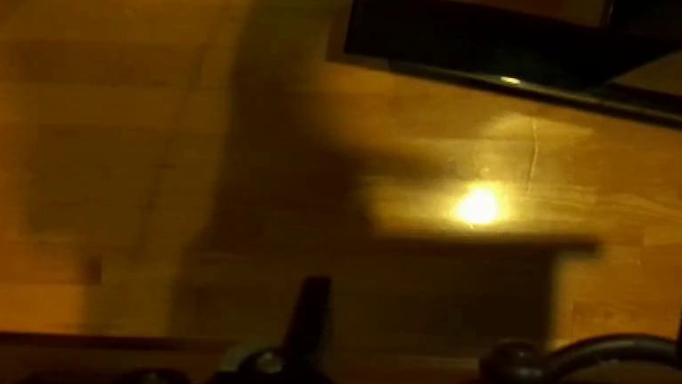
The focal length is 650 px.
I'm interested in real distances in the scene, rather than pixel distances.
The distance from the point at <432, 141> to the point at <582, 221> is 20.9 cm.
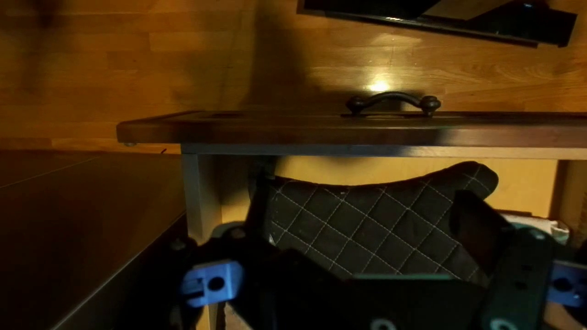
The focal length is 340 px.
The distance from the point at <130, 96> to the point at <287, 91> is 47.3 cm.
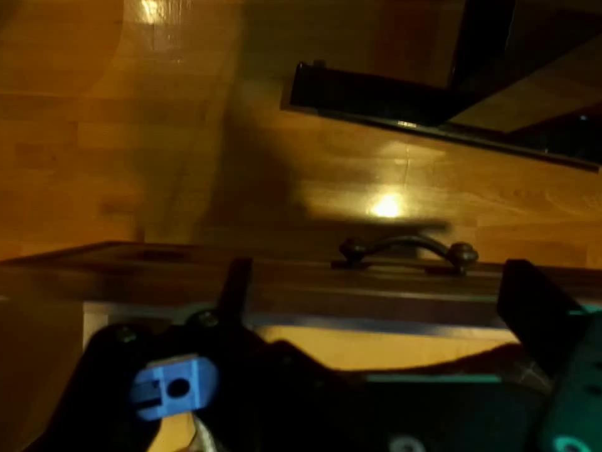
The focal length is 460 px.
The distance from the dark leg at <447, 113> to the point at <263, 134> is 36.0 cm.
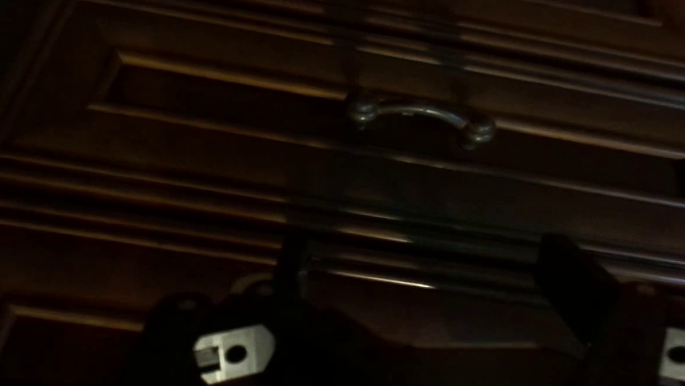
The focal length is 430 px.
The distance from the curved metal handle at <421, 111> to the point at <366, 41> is 7.4 cm.
